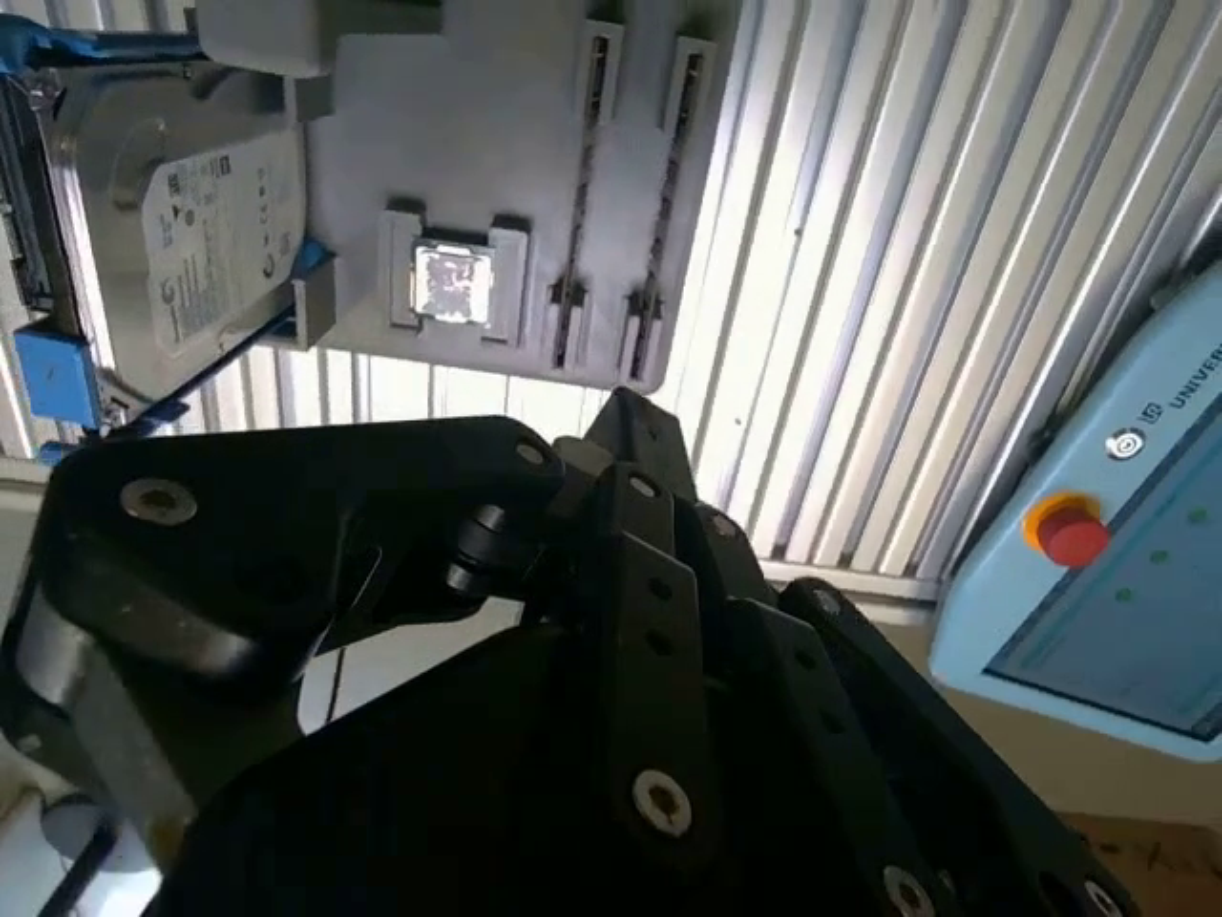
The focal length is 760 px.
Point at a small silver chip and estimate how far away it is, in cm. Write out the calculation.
Pixel: (451, 285)
Edge pixels: (415, 278), (491, 287)
Apparent size = √((491 − 415)² + (287 − 278)²) = 77 px
Physical size ≈ 3.4 cm
Depth = focal length × physical size / apparent size = 760 × 3.4 / 77 = 33.6 cm
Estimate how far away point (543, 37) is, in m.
0.297
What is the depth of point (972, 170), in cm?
32.7
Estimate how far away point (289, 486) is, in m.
0.083
